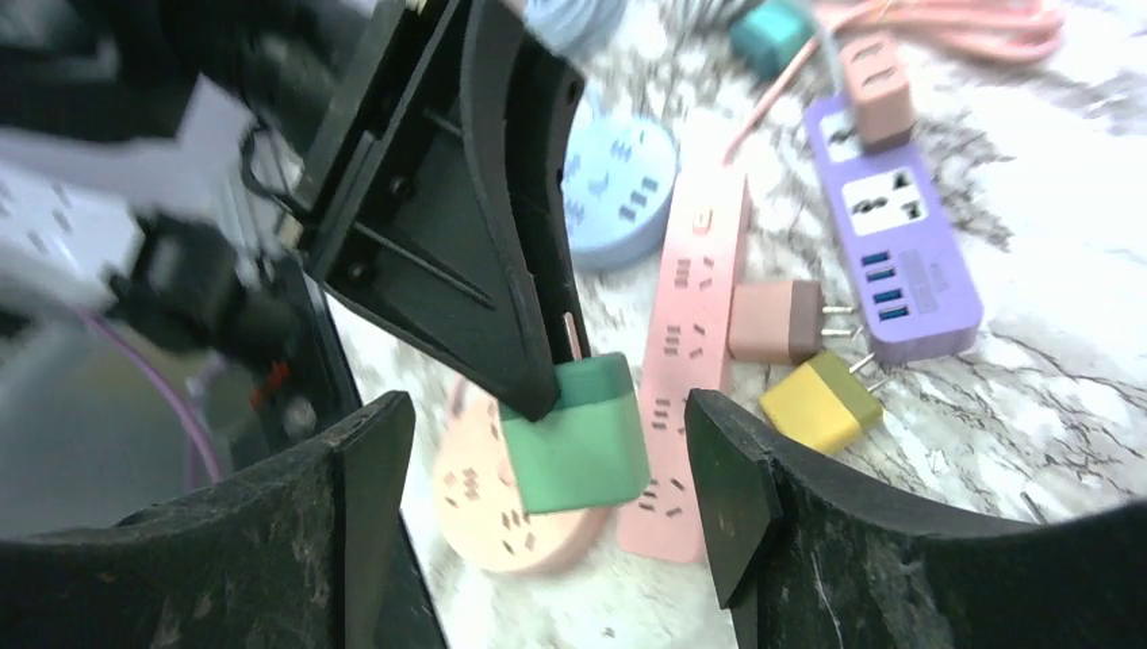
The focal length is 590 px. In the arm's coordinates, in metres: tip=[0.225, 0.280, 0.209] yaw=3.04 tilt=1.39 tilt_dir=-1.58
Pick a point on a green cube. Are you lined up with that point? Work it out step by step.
Green cube: pixel (579, 459)
Spot straight below the gripper: (599, 435)
Offset right in the image ≈ -0.009 m
Offset up in the image ≈ -0.005 m
Image right, in the arm's axes = (cos(yaw), sin(yaw)) = (cos(3.04), sin(3.04)) = (-0.995, 0.101)
Image up, in the arm's axes = (-sin(yaw), cos(yaw)) = (-0.101, -0.995)
Move = offset right × image right + offset up × image up = -0.009 × (-0.995, 0.101) + (-0.005) × (-0.101, -0.995) = (0.009, 0.004) m
New position = tip + move = (0.225, 0.280) + (0.009, 0.004) = (0.234, 0.284) m
Length of the move = √(0.009² + 0.004²) = 0.010 m
Lined up (within 0.02 m)? 0.010 < 0.02, so yes
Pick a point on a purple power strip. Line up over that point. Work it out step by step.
Purple power strip: pixel (921, 304)
Spot straight below the gripper: (599, 435)
Offset right in the image ≈ 0.114 m
Offset up in the image ≈ 0.085 m
Image right, in the arm's axes = (cos(yaw), sin(yaw)) = (cos(3.04), sin(3.04)) = (-0.995, 0.101)
Image up, in the arm's axes = (-sin(yaw), cos(yaw)) = (-0.101, -0.995)
Move = offset right × image right + offset up × image up = 0.114 × (-0.995, 0.101) + 0.085 × (-0.101, -0.995) = (-0.122, -0.073) m
New position = tip + move = (0.225, 0.280) + (-0.122, -0.073) = (0.103, 0.207) m
Length of the move = √((-0.122)² + (-0.073)²) = 0.142 m
Lined up already (within 0.02 m)? 0.142 ≥ 0.02, so no
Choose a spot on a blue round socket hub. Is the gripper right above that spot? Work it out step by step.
Blue round socket hub: pixel (618, 175)
Spot straight below the gripper: (599, 435)
Offset right in the image ≈ -0.032 m (as if seen from straight overhead; perspective puts the point's pixel right of the landing spot)
Offset up in the image ≈ 0.220 m
Image right, in the arm's axes = (cos(yaw), sin(yaw)) = (cos(3.04), sin(3.04)) = (-0.995, 0.101)
Image up, in the arm's axes = (-sin(yaw), cos(yaw)) = (-0.101, -0.995)
Move = offset right × image right + offset up × image up = -0.032 × (-0.995, 0.101) + 0.220 × (-0.101, -0.995) = (0.010, -0.222) m
New position = tip + move = (0.225, 0.280) + (0.010, -0.222) = (0.235, 0.058) m
Length of the move = √(0.010² + (-0.222)²) = 0.222 m
Lined up (within 0.02 m)? 0.222 ≥ 0.02, so no
